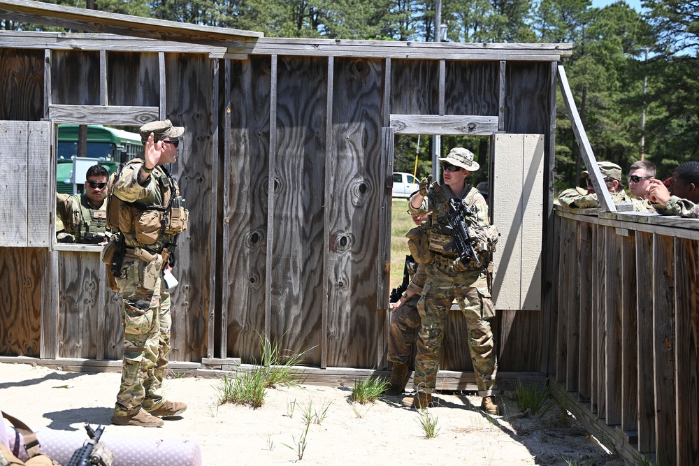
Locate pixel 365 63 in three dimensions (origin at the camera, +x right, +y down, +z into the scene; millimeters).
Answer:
(145, -1498, 6402)

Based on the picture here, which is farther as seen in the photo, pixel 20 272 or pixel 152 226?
pixel 20 272

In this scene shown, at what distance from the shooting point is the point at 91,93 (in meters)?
6.46

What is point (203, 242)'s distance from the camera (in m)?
6.54

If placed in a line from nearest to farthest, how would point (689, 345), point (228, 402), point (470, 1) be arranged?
point (689, 345)
point (228, 402)
point (470, 1)

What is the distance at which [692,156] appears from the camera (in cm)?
2247

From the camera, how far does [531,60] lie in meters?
6.25

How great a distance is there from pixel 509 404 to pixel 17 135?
4868mm

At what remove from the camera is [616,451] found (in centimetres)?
457

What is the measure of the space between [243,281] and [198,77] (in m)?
1.87

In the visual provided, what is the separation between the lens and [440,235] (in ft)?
19.2

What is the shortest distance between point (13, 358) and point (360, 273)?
3243 mm

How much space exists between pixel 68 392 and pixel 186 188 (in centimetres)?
200

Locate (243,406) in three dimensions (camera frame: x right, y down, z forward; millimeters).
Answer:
(-831, 1360, 5695)

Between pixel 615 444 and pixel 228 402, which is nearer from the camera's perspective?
pixel 615 444

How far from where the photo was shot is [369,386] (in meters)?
6.30

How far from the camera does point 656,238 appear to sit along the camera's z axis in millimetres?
3941

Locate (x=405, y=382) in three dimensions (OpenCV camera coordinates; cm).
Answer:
(49, 131, 637)

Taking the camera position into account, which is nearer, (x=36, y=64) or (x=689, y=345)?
(x=689, y=345)

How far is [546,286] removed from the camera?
641cm

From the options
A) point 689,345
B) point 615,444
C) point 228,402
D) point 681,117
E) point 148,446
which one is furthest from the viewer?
point 681,117

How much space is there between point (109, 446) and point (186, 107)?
13.5ft

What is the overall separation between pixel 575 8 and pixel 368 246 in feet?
149
